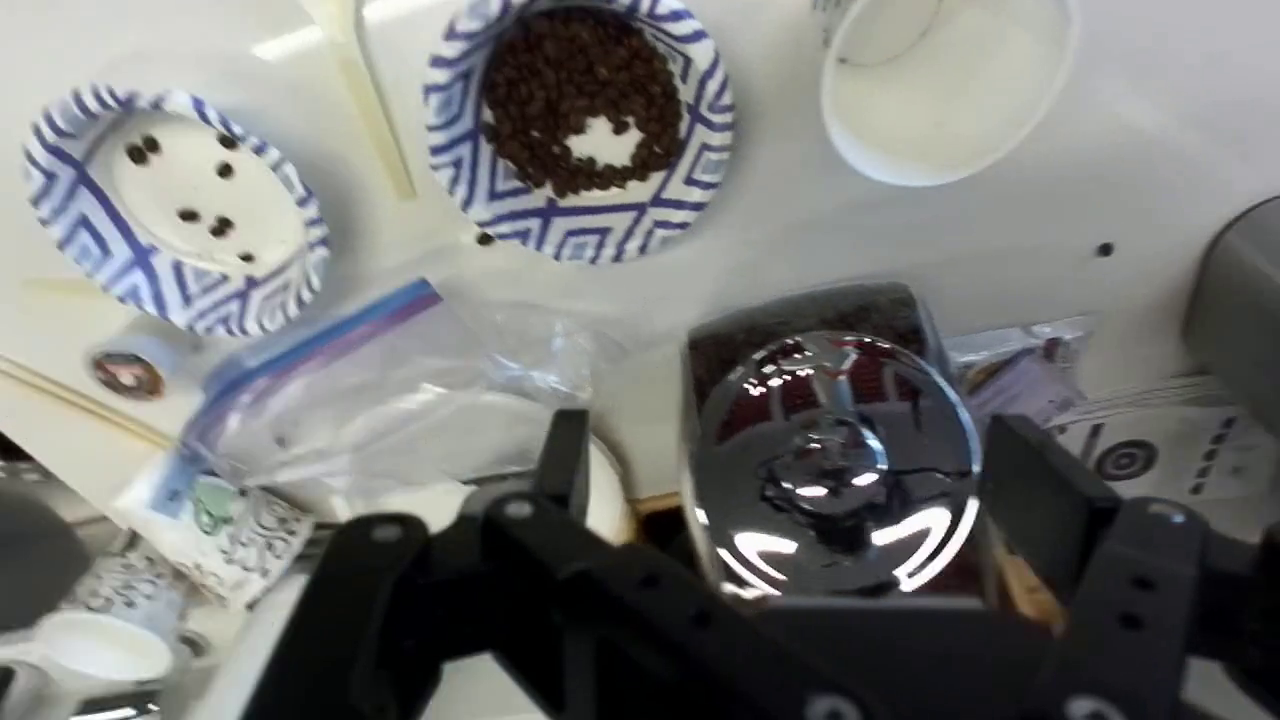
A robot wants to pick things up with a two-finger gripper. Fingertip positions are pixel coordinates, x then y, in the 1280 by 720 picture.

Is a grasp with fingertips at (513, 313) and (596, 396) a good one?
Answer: Yes

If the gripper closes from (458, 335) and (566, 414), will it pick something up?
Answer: Yes

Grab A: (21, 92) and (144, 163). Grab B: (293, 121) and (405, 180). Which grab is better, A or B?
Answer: A

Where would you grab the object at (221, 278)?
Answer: [[42, 83], [136, 153]]

